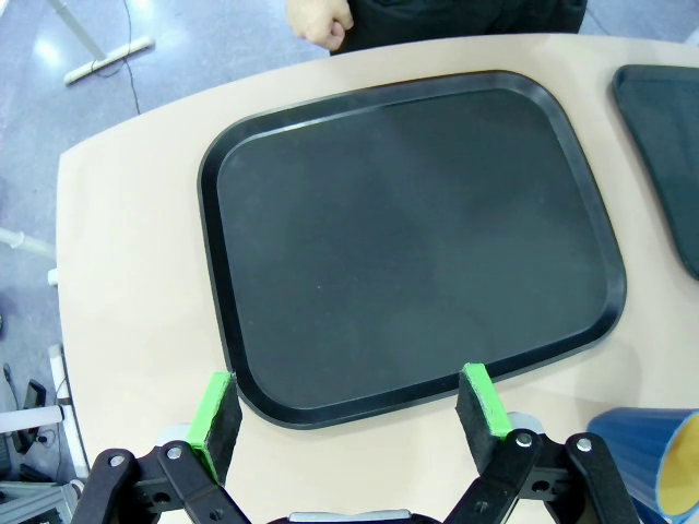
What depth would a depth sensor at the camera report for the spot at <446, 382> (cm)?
29.1
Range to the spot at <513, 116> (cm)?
33.5
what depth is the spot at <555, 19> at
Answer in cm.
40.5
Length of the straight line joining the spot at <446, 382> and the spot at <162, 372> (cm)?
23.5
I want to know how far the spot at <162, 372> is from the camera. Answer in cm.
30.5
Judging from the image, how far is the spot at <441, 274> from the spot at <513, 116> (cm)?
17.3
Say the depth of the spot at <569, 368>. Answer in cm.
29.3
